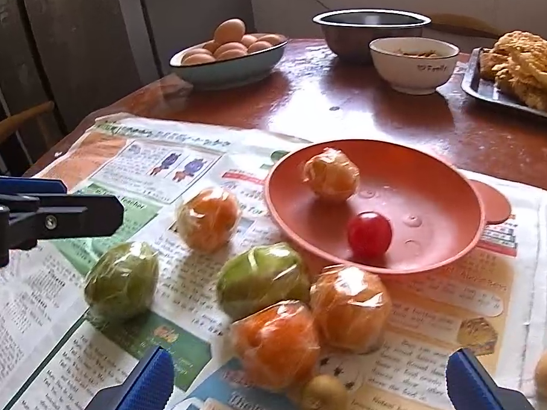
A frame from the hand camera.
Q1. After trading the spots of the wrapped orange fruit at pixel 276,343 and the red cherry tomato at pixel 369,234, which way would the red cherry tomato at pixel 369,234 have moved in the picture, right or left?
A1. left

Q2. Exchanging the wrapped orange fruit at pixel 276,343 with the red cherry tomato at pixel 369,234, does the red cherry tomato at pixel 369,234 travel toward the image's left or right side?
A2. left

